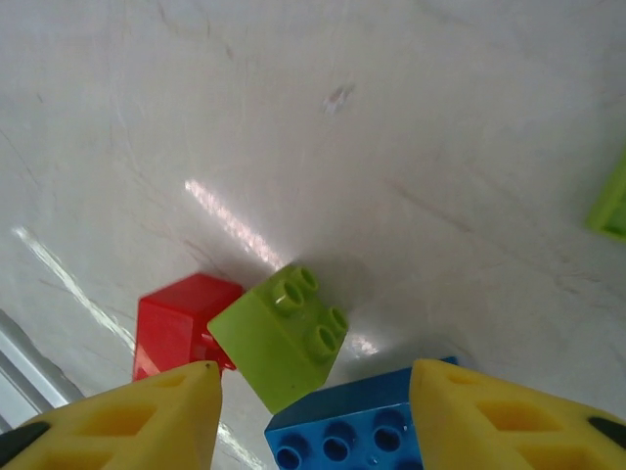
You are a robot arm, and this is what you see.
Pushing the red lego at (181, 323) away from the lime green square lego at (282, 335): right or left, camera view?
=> Left
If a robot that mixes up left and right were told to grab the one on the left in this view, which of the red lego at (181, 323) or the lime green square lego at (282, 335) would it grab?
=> The lime green square lego
